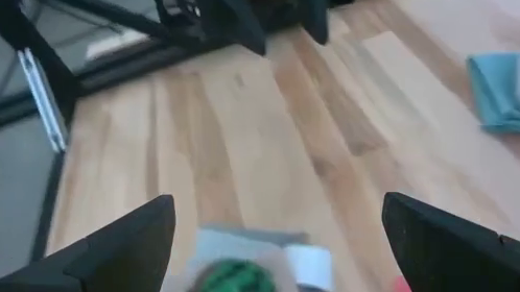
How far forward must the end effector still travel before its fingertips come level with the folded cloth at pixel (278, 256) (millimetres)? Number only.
137
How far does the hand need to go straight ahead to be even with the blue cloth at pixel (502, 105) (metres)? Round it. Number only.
0.22
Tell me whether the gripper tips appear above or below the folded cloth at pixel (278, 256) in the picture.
above
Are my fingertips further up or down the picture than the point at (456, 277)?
up
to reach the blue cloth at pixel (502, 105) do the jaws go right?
yes
